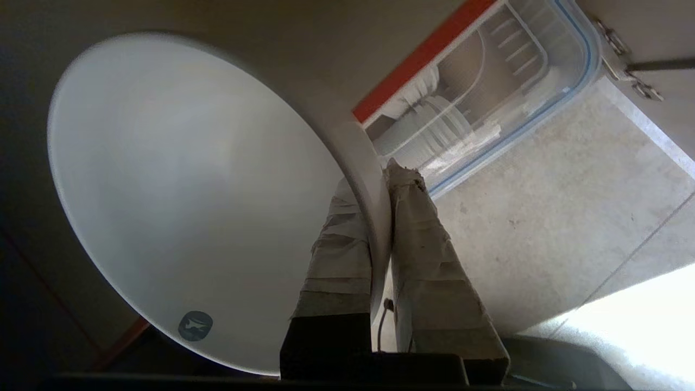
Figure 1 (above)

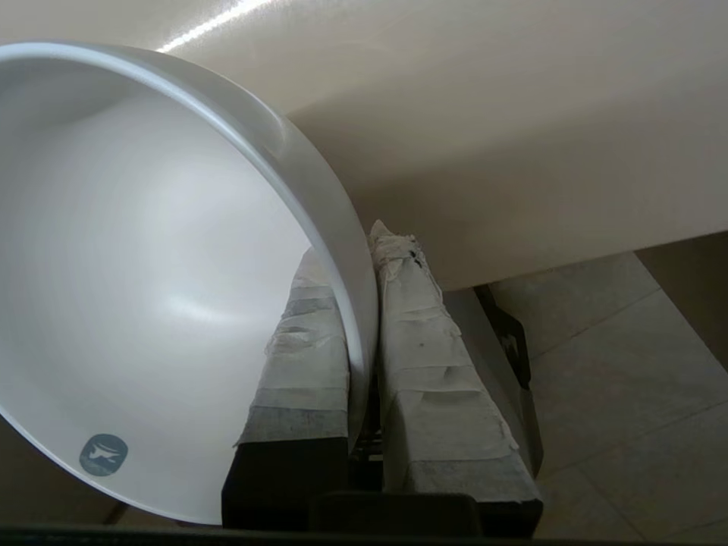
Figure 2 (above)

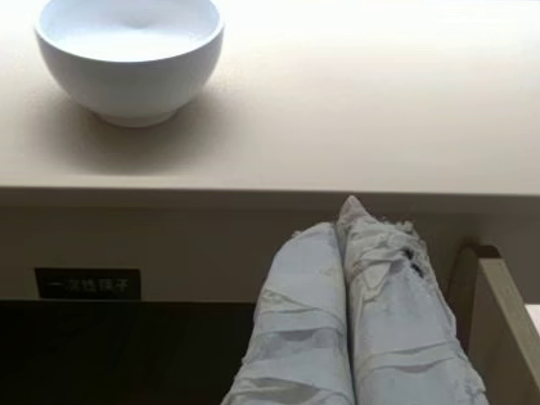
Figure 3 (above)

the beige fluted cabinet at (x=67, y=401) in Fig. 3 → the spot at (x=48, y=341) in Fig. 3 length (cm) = 9.2
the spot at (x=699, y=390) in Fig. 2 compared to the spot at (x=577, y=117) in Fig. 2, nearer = spot at (x=577, y=117) in Fig. 2
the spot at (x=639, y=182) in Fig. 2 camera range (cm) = 20.8
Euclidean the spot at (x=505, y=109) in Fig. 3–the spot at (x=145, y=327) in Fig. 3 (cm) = 55.0
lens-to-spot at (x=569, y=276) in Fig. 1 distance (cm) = 64.1
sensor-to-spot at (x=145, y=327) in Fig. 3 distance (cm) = 98.6
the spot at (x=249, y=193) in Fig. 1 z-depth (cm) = 13.4
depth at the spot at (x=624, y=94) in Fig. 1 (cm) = 48.2
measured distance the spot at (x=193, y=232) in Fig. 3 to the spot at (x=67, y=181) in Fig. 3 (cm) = 8.1
